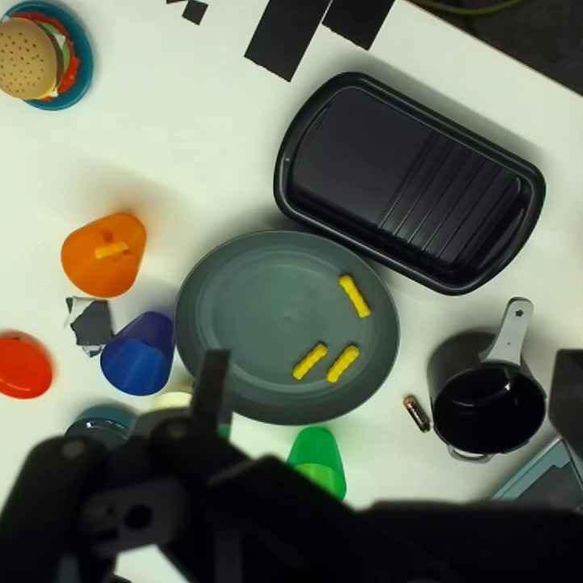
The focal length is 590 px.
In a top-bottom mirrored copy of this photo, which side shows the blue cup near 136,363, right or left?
Left
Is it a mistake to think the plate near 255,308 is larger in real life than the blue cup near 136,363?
No
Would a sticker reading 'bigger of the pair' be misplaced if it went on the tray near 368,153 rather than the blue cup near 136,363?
No
